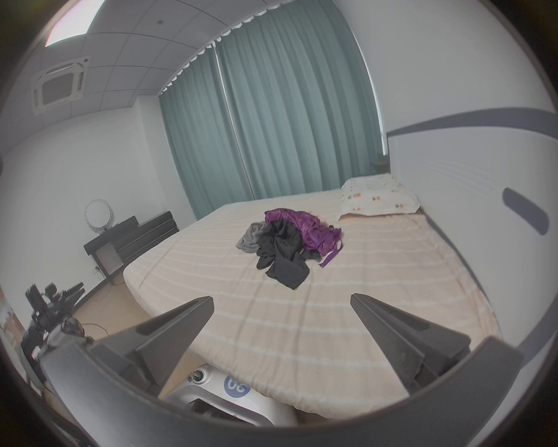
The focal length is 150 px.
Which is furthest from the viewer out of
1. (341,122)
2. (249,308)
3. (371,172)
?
(371,172)

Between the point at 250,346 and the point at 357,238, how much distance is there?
551 mm

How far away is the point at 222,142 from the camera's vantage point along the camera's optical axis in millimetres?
1917

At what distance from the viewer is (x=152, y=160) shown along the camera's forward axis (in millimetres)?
2104

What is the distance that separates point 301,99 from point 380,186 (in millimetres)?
1249

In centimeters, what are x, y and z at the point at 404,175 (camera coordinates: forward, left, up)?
(74.3, -78.5, 30.2)

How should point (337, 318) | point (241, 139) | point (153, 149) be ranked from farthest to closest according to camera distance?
point (153, 149)
point (241, 139)
point (337, 318)

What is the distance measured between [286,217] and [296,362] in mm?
582

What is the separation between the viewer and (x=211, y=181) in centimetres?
233.1

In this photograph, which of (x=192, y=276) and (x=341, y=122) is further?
(x=341, y=122)

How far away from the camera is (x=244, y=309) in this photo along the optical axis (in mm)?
422

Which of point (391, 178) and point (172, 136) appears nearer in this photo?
point (391, 178)

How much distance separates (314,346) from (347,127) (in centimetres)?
176.6

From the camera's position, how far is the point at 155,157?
7.031ft

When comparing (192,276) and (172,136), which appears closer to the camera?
(192,276)

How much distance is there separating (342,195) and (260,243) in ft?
2.516

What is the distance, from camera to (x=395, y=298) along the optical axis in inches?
12.16

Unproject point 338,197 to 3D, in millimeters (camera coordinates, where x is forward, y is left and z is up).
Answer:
(1124, -471, 203)

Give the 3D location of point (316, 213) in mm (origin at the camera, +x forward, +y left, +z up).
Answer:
(948, -244, 67)

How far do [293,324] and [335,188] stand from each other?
1579mm

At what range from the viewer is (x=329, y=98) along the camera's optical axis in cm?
122.9

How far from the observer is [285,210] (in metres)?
0.759

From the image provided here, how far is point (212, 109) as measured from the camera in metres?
1.717
